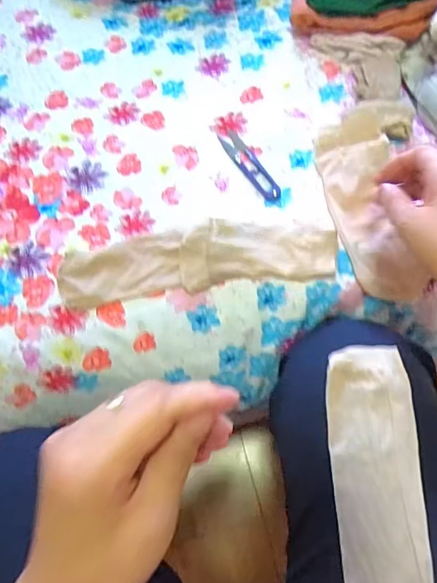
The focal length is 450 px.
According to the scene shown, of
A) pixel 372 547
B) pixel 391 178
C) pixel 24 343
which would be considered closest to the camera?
pixel 372 547

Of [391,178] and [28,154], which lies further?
[28,154]

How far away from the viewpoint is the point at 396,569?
0.335 m

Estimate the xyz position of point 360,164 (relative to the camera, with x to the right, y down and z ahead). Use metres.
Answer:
(0.144, -0.129, 0.456)

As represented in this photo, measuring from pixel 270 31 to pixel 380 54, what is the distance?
0.438ft

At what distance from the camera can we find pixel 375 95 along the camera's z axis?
48.5 cm

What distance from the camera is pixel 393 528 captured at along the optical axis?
0.340 meters

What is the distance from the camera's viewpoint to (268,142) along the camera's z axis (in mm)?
501

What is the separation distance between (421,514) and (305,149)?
14.29 inches

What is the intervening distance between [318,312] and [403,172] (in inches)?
6.04

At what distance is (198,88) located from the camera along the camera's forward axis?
0.525 metres

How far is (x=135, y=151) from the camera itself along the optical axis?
0.497m

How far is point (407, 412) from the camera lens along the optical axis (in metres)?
0.363

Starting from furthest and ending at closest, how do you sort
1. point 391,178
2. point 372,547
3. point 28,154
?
point 28,154
point 391,178
point 372,547

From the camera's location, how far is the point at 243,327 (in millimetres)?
459

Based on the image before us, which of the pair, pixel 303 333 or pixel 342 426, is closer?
pixel 342 426

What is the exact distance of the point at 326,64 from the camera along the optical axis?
20.80 inches

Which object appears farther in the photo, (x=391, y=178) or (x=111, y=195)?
(x=111, y=195)

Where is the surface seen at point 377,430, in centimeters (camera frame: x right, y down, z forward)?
(12.7, 11.1, 35.9)

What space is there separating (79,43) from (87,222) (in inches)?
9.56

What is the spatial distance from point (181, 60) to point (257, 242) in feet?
0.843

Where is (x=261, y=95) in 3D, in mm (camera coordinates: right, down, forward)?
(49, -225, 517)

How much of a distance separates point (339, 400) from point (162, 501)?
0.210 metres
